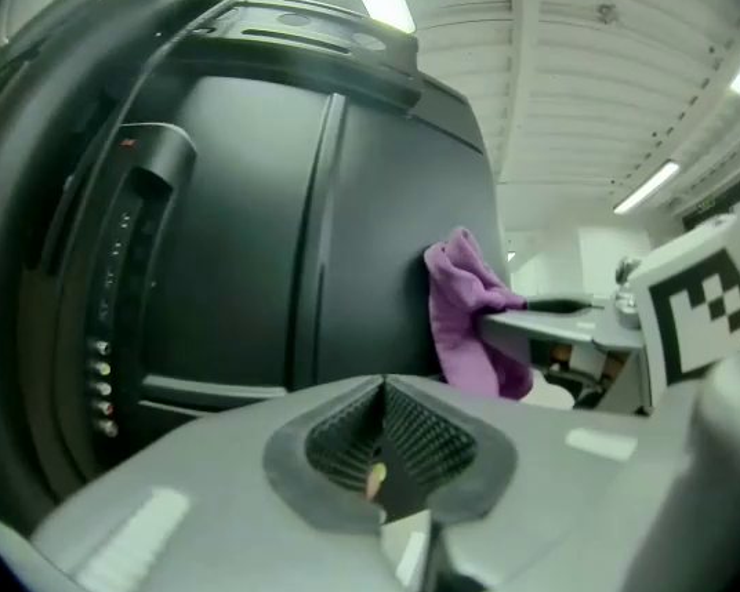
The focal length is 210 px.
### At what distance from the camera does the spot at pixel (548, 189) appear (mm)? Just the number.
2054

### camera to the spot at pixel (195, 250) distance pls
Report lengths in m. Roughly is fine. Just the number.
0.13

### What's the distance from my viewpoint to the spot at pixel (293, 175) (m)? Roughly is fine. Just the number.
0.16

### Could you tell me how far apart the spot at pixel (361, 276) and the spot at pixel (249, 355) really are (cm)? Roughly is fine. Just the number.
10

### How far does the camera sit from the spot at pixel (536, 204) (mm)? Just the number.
2462

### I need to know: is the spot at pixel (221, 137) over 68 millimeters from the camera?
yes

